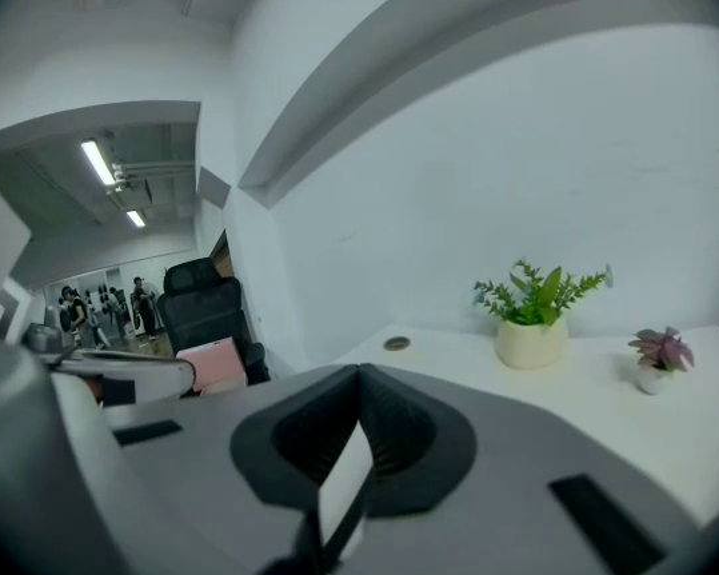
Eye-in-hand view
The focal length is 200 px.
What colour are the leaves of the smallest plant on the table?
Purplish red
Looking at this photo, what's the depth of pixel [270, 239] in m?
~1.018 m.
is the potted green plant at [534, 312] nearer to camera compared to pixel [286, 176]
Yes or no?
Yes.
distance camera pixel [438, 234]
Answer in m.
~0.439 m.
Is pixel [434, 116] more than 0.22 m from where the picture was taken? Yes or no?
Yes.
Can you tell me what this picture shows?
A gripper is in front of a white table with two potted plants against a white wall, while a black office chair and some people can be seen in the room to the left.
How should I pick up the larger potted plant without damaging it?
Hold it gently by the sides of its pot and keep it upright, avoiding the leaves.
